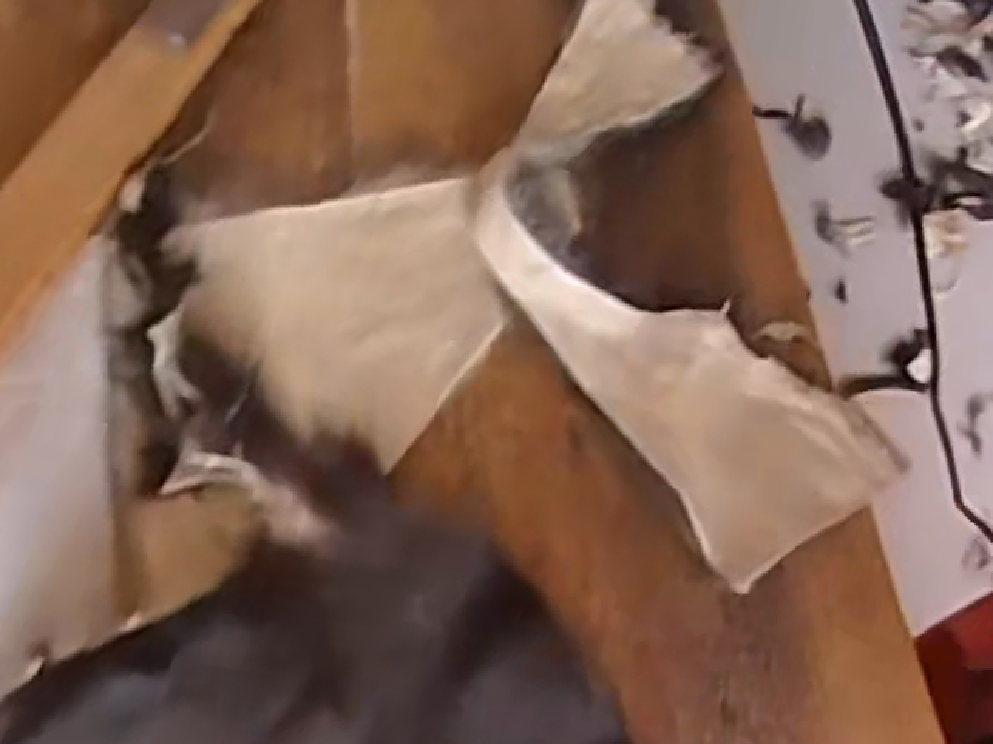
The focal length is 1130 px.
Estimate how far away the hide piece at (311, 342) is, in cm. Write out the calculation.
Opposite edges: (153, 328), (503, 328)
True size ≈ 14.9 cm
Apparent size = 503 − 153 = 350 px
Distance from the camera = focal length × true size ÷ apparent size = 1130 × 14.9 ÷ 350 = 48.1 cm
